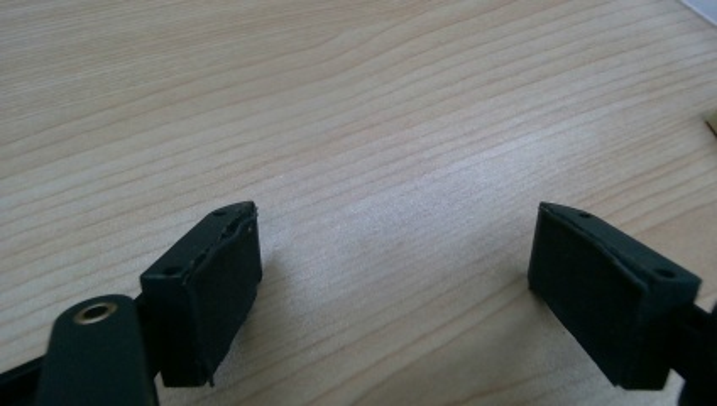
farther item, point (17, 58) vs point (685, 263) ... point (17, 58)
distance camera to point (290, 183) ... 0.120 metres
camera-to-point (303, 278) distance ... 0.105 metres
point (638, 278)-to-point (352, 379) depth gap ... 0.030 metres
real distance point (638, 278) to point (352, 379) ... 0.066 metres
viewer distance to point (567, 158) ... 0.124 metres
dist point (567, 158) to point (303, 278) ... 0.096 metres
